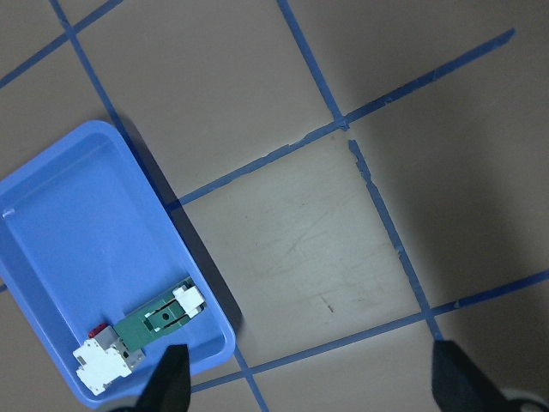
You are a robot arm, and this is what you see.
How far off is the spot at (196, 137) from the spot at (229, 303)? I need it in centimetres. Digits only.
21.0
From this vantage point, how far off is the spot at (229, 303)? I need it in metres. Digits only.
0.505
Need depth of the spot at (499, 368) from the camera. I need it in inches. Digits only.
17.8
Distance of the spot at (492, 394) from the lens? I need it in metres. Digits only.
0.110
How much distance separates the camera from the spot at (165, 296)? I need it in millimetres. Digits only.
486
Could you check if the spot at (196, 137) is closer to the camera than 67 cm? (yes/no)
Yes.
